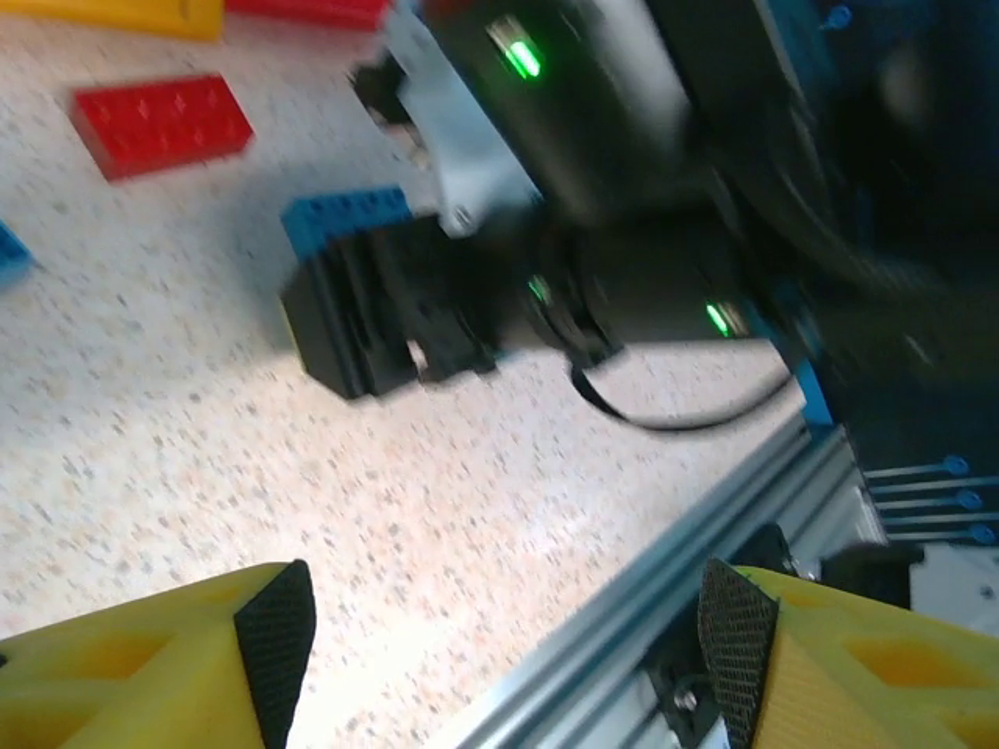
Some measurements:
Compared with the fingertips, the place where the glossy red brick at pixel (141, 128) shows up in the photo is higher.
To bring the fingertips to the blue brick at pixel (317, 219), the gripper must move 92 millimeters to the left, 7 millimeters up and 221 millimeters forward.
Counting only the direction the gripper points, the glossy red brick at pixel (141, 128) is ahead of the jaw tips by 198 millimeters.
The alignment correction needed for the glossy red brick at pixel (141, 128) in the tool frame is 153 millimeters to the left and 50 millimeters up.
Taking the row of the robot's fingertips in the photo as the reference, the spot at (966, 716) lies below it.
